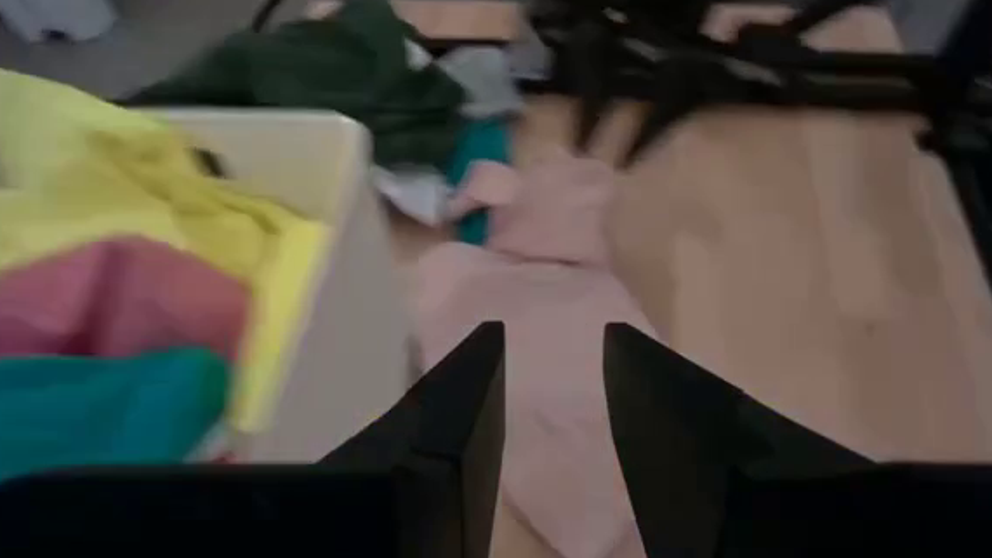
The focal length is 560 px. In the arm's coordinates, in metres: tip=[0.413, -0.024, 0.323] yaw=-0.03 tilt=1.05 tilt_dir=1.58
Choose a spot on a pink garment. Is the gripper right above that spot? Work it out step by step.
Pink garment: pixel (544, 312)
Where the gripper would land: below the image
Error right in the image ~ 0.002 m
Error up in the image ~ 0.207 m
Image right, in the arm's axes = (cos(yaw), sin(yaw)) = (cos(-0.03), sin(-0.03)) = (1.000, -0.030)
Image up, in the arm's axes = (-sin(yaw), cos(yaw)) = (0.030, 1.000)
Move = error right * image right + error up * image up = 0.002 * (1.000, -0.030) + 0.207 * (0.030, 1.000) = (0.008, 0.207) m
New position = tip + move = (0.413, -0.024) + (0.008, 0.207) = (0.421, 0.183) m
Distance to move = sqrt(0.008**2 + 0.207**2) = 0.207 m
Lined up (within 0.02 m)? 0.207 >= 0.02, so no
